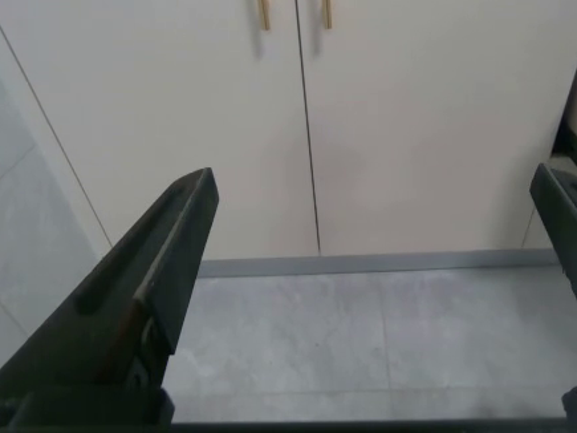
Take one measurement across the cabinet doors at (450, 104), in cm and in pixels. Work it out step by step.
Actual span ≈ 40.9 cm
Endpoints: (307, 104), (563, 104)
Apparent span = 563 - 307 = 256 px
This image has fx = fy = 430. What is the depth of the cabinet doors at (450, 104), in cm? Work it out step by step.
Depth = focal length × actual span / apparent span = 430 × 40.9 / 256 = 68.7 cm
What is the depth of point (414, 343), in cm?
84.8
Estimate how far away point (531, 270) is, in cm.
97.5
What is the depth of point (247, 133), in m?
0.69
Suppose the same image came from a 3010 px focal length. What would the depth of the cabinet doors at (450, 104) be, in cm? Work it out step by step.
Depth = focal length × actual span / apparent span = 3010 × 40.9 / 256 = 480.9 cm
